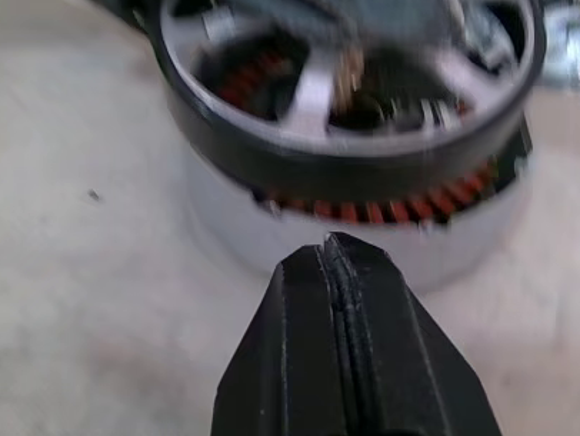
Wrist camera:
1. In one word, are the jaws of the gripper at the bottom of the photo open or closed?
Closed
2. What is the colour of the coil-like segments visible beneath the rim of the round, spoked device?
Reddish-orange
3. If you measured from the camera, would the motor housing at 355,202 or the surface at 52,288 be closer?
motor housing at 355,202
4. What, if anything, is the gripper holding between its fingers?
The gripper does not appear to be holding anything.
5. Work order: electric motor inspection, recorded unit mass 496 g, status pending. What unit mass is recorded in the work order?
The recorded unit mass is 496 g.
